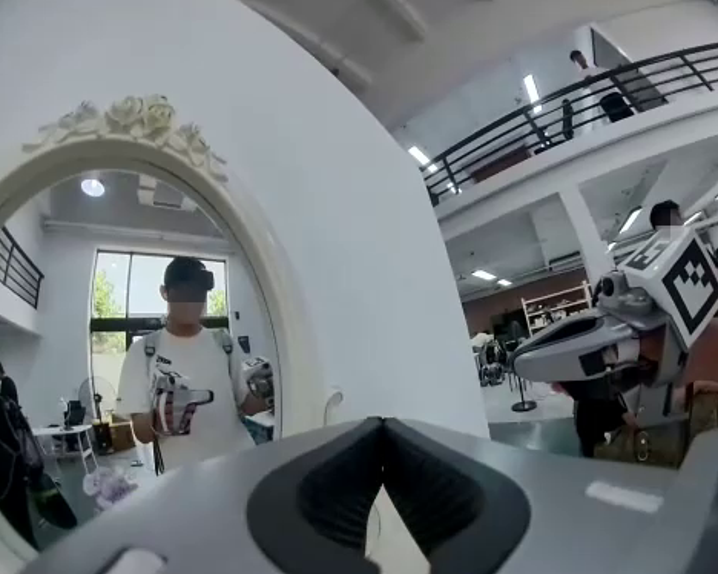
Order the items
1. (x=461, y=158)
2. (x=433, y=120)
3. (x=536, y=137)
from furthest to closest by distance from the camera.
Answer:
1. (x=433, y=120)
2. (x=461, y=158)
3. (x=536, y=137)

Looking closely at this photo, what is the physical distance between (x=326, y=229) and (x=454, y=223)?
2828 millimetres

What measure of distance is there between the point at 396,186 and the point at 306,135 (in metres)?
0.400

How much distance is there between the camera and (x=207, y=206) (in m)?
0.308

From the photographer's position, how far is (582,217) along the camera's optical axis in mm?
1709

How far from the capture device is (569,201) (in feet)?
5.944

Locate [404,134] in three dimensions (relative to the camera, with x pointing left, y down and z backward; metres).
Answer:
(-0.775, -2.816, -3.845)

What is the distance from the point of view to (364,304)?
0.466 metres

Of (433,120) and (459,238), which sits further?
(433,120)

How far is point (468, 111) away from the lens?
3163 mm

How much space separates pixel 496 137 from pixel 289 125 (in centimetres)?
337.4

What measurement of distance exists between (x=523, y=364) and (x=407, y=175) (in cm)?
95.6

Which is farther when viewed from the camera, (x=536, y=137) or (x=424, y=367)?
(x=536, y=137)

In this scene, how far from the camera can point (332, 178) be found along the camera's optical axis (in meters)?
0.519

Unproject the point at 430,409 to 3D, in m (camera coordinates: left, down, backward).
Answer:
(-0.178, 0.308, -0.519)

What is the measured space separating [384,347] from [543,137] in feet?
11.050

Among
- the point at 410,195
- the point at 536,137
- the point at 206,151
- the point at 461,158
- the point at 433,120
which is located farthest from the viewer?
the point at 433,120

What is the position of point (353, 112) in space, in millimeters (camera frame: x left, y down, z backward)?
(30, -643, -762)

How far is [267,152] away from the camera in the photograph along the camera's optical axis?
39.5 centimetres

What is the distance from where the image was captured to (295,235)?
390 mm

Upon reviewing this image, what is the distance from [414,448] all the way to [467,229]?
307.3cm

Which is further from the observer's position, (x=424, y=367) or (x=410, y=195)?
(x=410, y=195)

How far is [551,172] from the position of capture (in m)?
1.960
